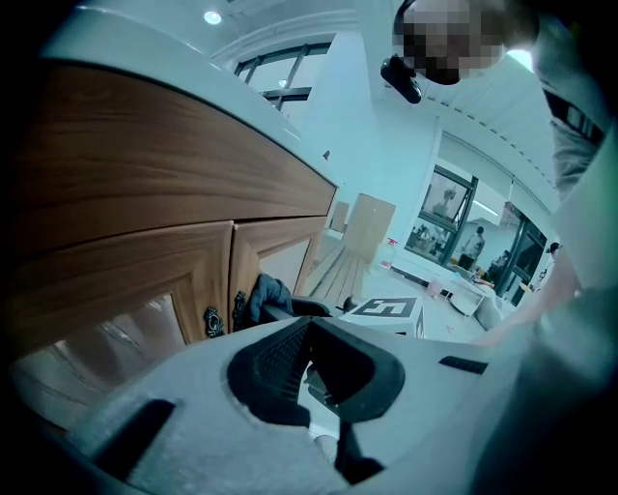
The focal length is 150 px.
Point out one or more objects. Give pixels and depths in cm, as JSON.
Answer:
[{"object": "cloth", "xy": [266, 293], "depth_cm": 19.0}]

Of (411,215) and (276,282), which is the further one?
(411,215)

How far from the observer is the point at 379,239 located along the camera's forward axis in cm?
220.0

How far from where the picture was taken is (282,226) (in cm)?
18.8

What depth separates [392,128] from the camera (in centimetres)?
175.2

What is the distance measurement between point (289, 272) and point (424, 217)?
8.897 feet

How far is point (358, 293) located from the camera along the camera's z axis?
1200mm

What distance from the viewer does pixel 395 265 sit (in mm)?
2237

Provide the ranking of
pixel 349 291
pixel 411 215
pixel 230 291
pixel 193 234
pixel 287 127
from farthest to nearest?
pixel 411 215 → pixel 349 291 → pixel 230 291 → pixel 287 127 → pixel 193 234

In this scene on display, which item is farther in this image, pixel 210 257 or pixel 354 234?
pixel 354 234

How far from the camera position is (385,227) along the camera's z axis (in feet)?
6.956

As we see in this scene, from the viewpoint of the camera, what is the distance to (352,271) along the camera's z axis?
5.209 feet

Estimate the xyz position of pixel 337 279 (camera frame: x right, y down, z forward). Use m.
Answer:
(0.255, 0.310, 1.252)

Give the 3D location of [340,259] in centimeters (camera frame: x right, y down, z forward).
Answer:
(38.5, 17.8, 173.2)

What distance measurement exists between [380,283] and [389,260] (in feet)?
1.259

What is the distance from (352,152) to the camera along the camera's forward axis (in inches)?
81.69

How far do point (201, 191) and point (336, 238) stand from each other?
7.758 feet

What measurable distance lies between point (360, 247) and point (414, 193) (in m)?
1.220
